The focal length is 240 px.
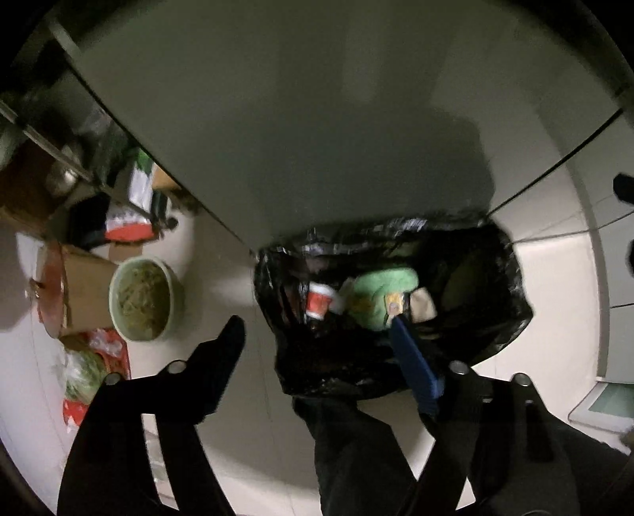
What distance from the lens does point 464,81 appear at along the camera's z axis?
3.44 inches

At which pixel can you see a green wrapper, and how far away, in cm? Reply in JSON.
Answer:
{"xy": [381, 294], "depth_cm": 60.6}

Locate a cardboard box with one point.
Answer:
[85, 286]

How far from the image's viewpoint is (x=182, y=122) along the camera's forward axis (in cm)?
10.6

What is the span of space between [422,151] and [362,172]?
54 mm

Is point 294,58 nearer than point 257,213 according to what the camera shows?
Yes

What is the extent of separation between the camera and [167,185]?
55.6 centimetres

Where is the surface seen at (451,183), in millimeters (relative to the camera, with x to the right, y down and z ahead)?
(139, -78, 218)

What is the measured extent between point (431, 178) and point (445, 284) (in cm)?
39.0

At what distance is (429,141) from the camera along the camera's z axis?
0.149m

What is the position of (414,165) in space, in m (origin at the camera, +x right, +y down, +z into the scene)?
(0.081, -0.078, 0.184)

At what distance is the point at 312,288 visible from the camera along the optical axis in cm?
61.3

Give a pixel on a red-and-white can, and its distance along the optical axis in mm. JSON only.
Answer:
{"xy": [319, 303], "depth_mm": 608}

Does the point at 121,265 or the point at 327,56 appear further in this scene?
the point at 121,265

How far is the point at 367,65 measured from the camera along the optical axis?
86 millimetres

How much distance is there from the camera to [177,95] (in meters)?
0.086

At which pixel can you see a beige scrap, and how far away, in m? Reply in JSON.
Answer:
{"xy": [424, 306], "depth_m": 0.611}

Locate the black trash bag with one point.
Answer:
[511, 317]

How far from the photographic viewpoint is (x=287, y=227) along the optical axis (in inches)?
11.83

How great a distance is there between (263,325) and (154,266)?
407mm

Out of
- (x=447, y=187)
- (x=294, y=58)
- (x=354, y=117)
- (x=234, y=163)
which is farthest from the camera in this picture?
(x=447, y=187)

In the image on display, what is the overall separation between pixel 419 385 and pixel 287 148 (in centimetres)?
15.4
